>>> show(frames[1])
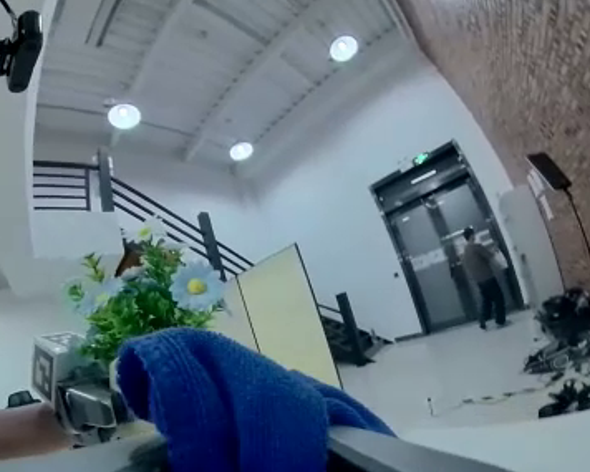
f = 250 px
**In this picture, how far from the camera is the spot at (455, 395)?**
~1.90 m

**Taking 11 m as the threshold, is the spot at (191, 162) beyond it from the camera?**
no

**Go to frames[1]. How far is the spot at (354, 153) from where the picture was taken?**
~5.68 m

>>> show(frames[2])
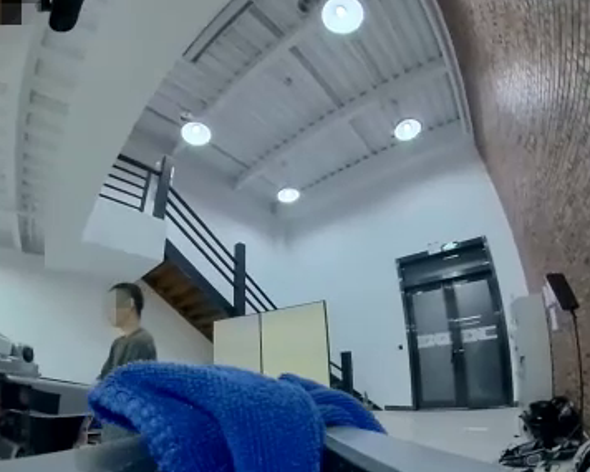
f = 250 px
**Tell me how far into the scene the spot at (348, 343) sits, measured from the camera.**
~5.43 m

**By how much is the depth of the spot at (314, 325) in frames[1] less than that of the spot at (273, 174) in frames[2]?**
4.74 m

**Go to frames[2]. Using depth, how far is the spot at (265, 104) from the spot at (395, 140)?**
~3.20 m

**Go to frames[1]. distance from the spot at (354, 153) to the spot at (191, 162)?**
~4.01 m

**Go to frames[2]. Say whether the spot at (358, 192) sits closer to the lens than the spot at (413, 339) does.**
no

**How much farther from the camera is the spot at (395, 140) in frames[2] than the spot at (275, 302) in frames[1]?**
3.64 m

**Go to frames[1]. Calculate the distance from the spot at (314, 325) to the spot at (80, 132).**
~6.09 m

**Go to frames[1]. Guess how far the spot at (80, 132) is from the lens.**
~4.32 m

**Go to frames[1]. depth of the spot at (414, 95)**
~4.89 m

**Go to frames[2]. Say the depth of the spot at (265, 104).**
~5.21 m

